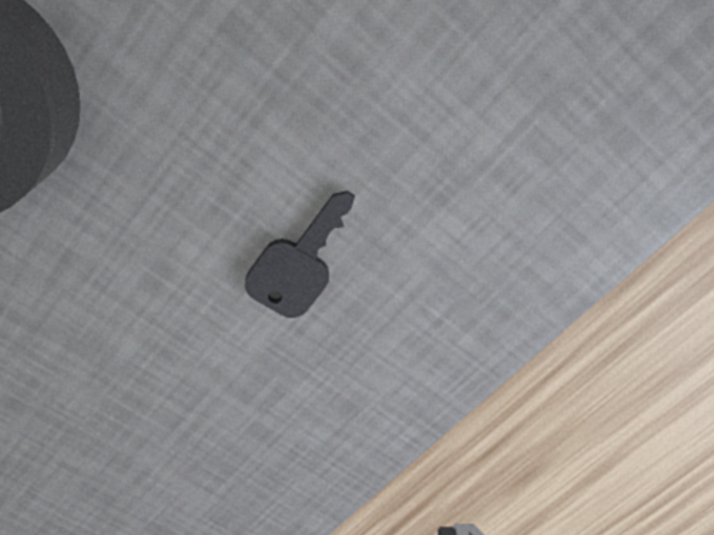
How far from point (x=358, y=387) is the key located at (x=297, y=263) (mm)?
The key located at (x=297, y=263) and point (x=358, y=387) are 47 millimetres apart.

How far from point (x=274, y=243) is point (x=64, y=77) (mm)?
Point (x=64, y=77) and point (x=274, y=243) are 62 millimetres apart.

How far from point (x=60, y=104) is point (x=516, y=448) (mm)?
Point (x=516, y=448) and point (x=60, y=104) are 165 millimetres apart.

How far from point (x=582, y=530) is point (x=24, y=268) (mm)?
Point (x=24, y=268) and point (x=582, y=530) are 200 millimetres apart.

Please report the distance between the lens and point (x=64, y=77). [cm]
The z-distance from the camera to point (x=64, y=77) is 13.5 centimetres.

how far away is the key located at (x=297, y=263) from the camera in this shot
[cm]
In camera coordinates, the key located at (x=297, y=263) has a depth of 16.4 centimetres.

